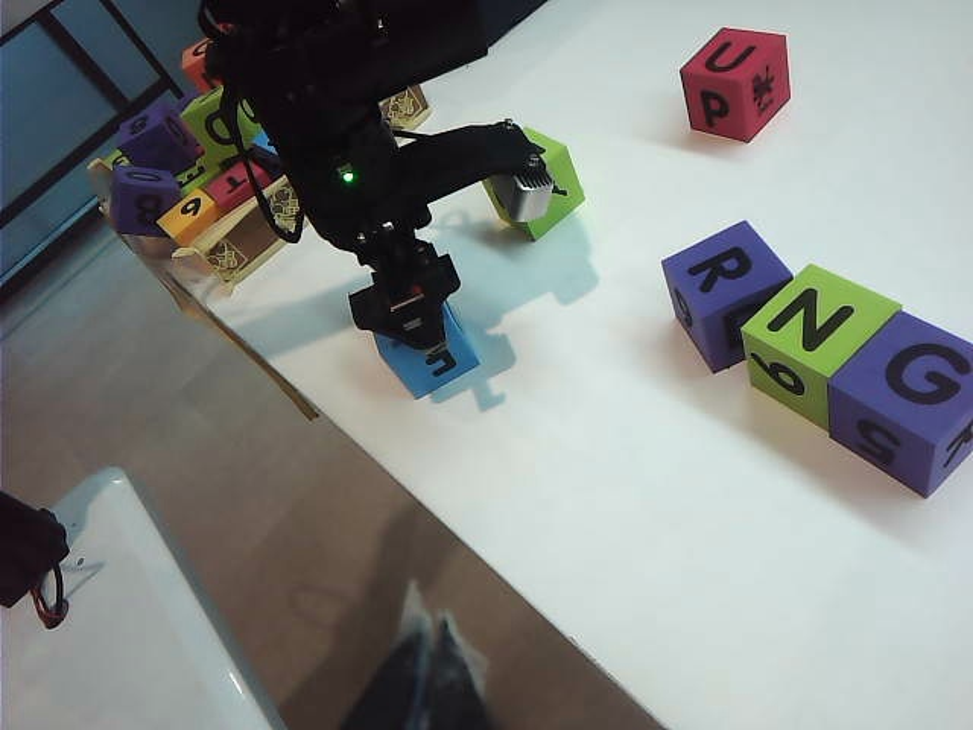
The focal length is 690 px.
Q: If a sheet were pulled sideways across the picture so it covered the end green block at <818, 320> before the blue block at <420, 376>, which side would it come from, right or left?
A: right
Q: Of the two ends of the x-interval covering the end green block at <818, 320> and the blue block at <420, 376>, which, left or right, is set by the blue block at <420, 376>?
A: left
